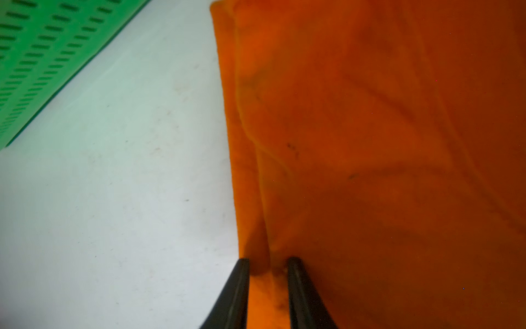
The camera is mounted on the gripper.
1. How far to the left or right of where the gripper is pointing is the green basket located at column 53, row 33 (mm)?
109mm to the left
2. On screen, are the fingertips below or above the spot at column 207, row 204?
Below
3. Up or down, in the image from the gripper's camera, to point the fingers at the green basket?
Up
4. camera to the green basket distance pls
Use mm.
95mm
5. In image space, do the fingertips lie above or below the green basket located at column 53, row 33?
Below
